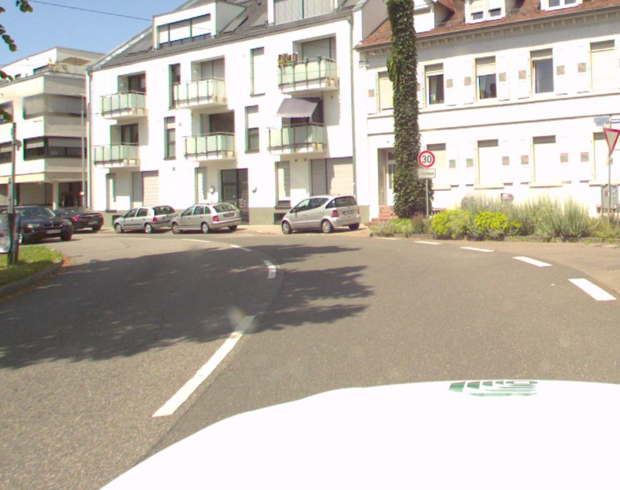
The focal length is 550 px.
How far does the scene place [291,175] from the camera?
98.4 ft

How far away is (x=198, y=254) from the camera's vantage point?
1688 cm

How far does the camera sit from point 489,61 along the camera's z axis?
72.4 ft

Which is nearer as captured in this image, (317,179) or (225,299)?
(225,299)

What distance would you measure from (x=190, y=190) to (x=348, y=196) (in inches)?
556

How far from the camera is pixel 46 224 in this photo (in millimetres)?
28407

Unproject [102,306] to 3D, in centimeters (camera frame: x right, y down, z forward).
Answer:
(-268, 78, 913)

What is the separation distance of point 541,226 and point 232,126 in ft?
74.6

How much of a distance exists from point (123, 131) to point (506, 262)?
116 ft

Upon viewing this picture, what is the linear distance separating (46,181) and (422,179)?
35.1 m

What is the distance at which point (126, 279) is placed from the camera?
12.1 m

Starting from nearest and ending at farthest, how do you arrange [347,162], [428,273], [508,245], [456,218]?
1. [428,273]
2. [508,245]
3. [456,218]
4. [347,162]

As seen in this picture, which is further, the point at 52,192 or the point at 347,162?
the point at 52,192

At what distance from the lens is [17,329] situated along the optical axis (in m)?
8.00

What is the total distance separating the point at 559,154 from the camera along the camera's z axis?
2019cm

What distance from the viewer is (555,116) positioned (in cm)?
2016

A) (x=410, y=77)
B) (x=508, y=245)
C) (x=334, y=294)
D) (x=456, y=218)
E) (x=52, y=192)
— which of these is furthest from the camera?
(x=52, y=192)

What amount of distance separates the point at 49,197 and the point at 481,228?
43.9 meters

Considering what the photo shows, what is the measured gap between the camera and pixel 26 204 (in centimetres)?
5134

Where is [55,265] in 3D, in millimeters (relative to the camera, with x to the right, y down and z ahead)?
(-5547, 354, 15461)

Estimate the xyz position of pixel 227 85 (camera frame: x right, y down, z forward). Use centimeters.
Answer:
(-427, -874, 3252)

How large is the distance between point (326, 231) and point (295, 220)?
6.61 ft

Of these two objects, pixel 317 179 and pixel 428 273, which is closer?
pixel 428 273
